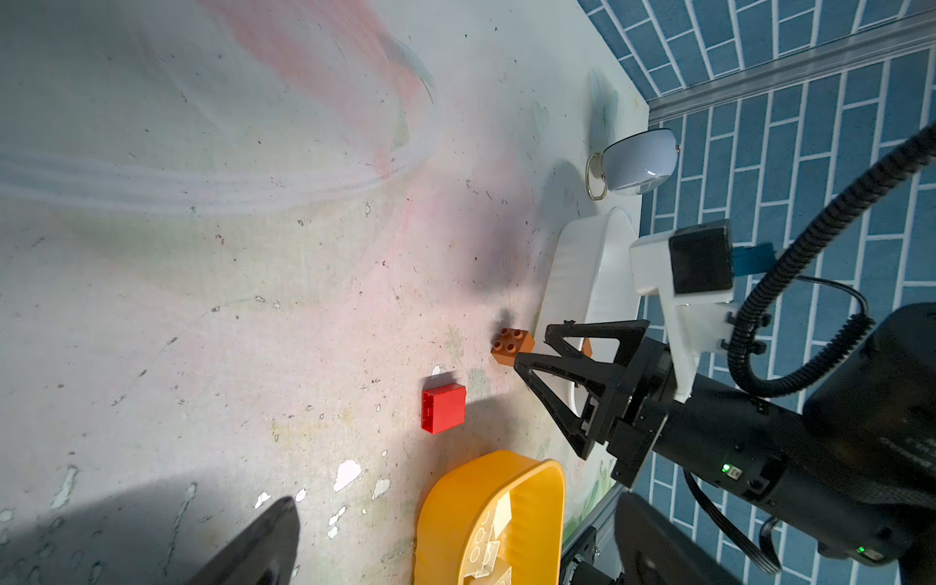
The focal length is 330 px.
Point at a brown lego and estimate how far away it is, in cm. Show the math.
Pixel: (515, 336)
Endpoints: (504, 364), (521, 330)
Size in the image = √((521 - 504)² + (364 - 330)²) = 38 px
Actual size ≈ 3.7 cm
Depth = focal length × actual size / size in the image = 330 × 3.7 / 38 = 32.1 cm
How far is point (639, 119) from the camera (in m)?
0.605
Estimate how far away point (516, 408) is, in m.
0.387
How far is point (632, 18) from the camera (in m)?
0.466
